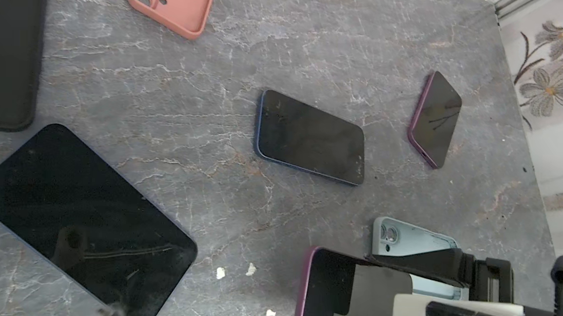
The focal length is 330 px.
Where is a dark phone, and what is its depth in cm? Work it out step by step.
Location: (302, 137)
Edges: (302, 169), (321, 110)
Apparent span = √((321 - 302)² + (169 - 110)²) = 62 px
Actual span ≈ 7.0 cm
Depth = focal length × actual span / apparent span = 330 × 7.0 / 62 = 37.3 cm
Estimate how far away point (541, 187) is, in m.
0.69
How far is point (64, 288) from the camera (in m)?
0.23
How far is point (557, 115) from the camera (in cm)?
67.7
